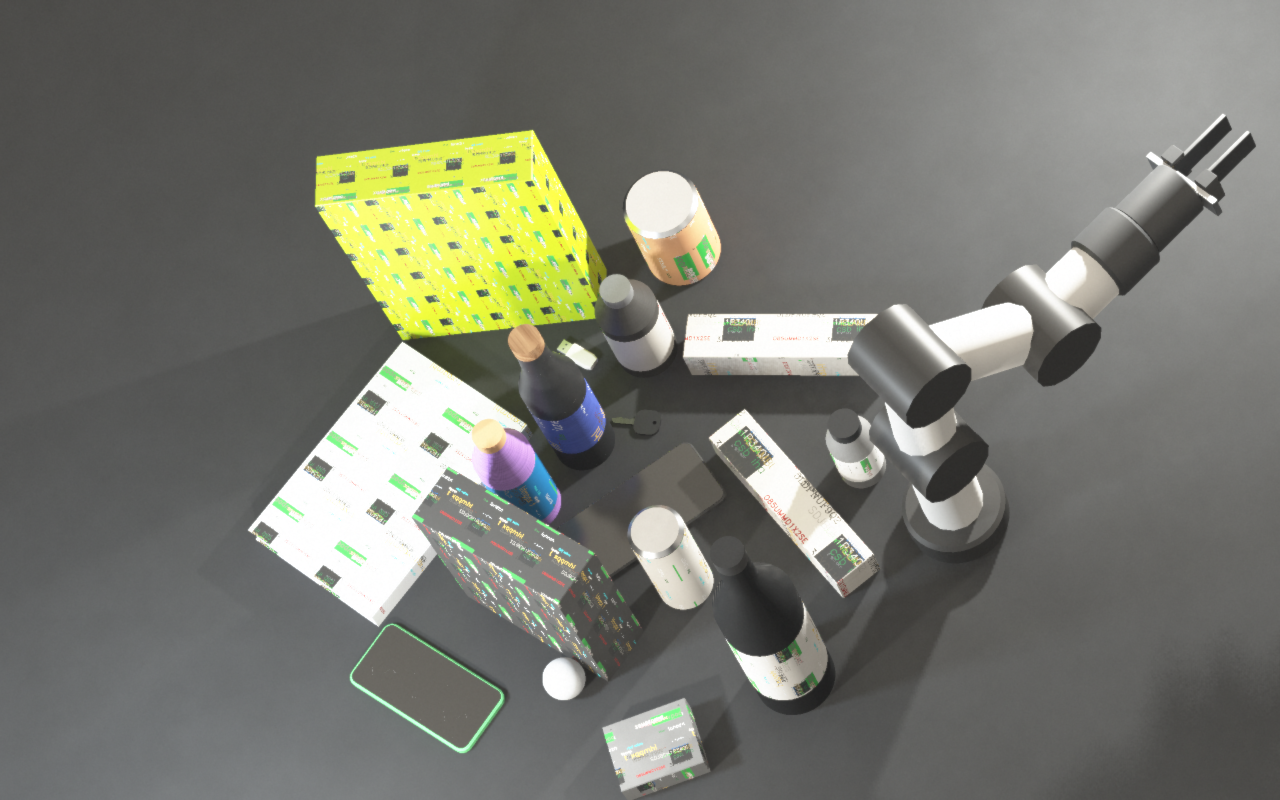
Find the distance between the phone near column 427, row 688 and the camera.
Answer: roughly 3.69 meters
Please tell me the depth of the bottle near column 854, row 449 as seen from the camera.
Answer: roughly 3.61 meters
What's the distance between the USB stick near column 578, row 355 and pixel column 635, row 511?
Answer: roughly 0.18 meters
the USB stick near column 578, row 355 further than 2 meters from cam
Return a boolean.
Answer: true
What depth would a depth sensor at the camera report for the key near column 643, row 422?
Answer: roughly 3.76 meters
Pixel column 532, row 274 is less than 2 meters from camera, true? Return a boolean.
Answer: false
